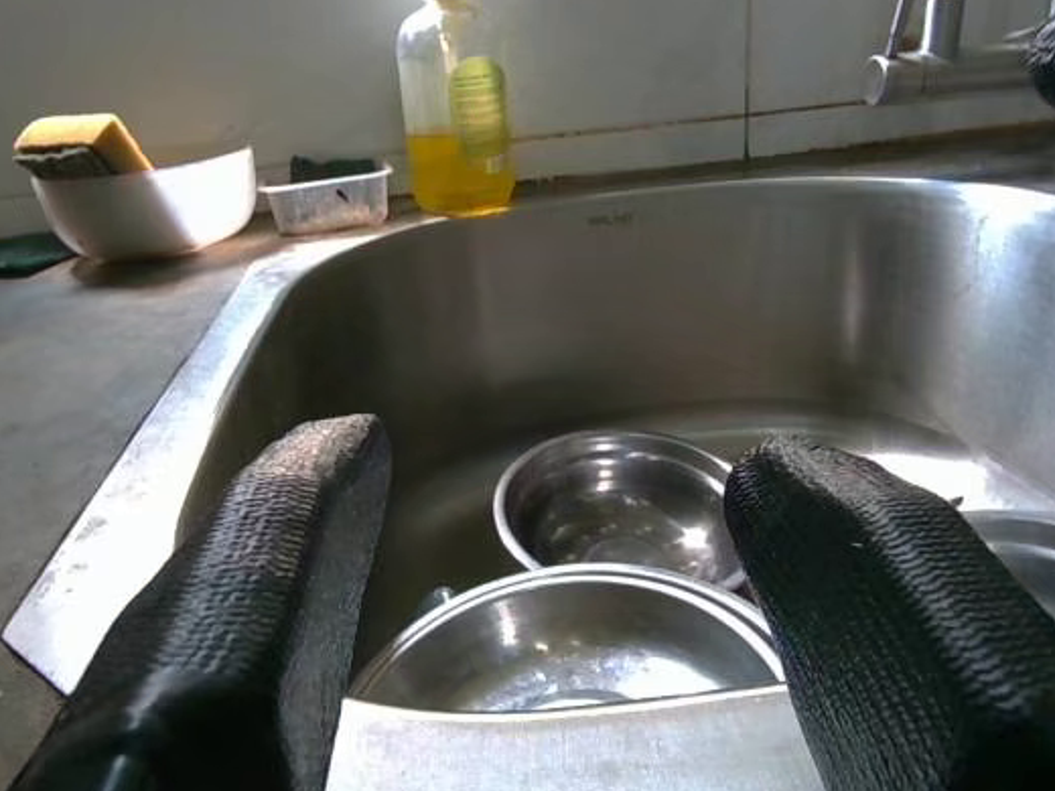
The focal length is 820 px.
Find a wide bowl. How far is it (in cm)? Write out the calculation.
Pixel: (177, 209)
Opposite edges: (50, 223), (253, 196)
Span in the image = sqrt((253 - 50)**2 + (223 - 196)**2) = 205 px
Physical span ~ 12.0 cm
Depth = focal length * physical span / span in the image = 820 * 12.0 / 205 = 48.0 cm
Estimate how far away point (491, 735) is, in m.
0.140
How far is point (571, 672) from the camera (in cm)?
35.1
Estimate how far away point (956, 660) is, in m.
0.060
